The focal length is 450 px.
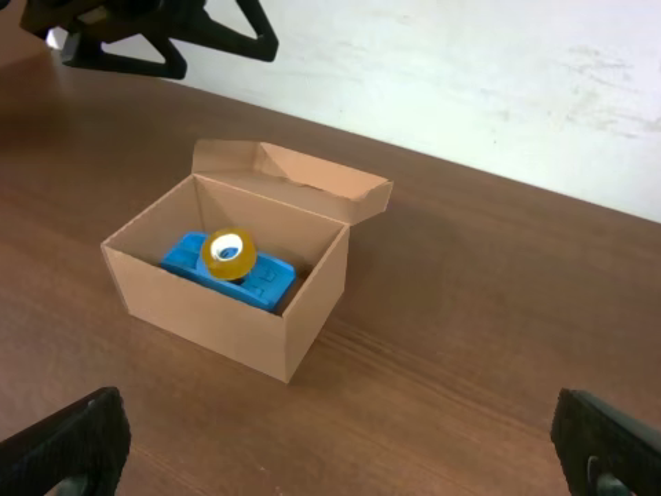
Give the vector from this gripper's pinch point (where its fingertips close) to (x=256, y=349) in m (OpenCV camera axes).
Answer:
(-0.070, 0.058, 0.317)

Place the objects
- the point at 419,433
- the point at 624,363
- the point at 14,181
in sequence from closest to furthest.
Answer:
the point at 419,433 < the point at 624,363 < the point at 14,181

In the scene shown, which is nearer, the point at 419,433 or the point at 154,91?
the point at 419,433

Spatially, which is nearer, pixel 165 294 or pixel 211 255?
pixel 165 294

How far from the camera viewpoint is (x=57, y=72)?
924 mm

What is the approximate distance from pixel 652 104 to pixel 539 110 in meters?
0.135

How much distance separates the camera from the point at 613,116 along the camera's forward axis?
584mm

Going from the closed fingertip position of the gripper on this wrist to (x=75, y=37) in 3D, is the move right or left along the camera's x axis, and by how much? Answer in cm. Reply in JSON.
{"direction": "left", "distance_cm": 16.7}

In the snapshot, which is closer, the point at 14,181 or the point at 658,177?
the point at 658,177

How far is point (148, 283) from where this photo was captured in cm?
42.3

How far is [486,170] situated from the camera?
2.346 feet

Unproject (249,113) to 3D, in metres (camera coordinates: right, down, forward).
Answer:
(-0.148, -0.249, 0.832)

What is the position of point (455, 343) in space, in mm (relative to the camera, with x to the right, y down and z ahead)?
(133, 101, 470)

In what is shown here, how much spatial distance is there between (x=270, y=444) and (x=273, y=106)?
627 millimetres

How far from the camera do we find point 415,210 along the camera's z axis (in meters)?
0.636

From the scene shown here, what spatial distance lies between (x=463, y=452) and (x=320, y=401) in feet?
0.440

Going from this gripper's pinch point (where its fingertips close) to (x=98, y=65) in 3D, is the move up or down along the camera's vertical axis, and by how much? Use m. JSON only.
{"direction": "up", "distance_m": 0.155}

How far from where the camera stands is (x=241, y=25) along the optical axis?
76.2 centimetres

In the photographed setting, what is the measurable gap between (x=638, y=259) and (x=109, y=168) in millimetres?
761

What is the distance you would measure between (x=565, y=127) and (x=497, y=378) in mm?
389

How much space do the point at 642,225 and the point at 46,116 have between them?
0.983 m

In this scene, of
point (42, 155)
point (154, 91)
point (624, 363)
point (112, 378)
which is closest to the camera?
point (112, 378)

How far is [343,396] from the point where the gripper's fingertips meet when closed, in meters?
0.344

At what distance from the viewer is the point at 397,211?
63.2cm

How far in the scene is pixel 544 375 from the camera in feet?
1.455

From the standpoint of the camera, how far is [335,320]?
1.597 feet

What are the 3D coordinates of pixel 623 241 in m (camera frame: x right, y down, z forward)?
(0.405, -0.009, 0.601)
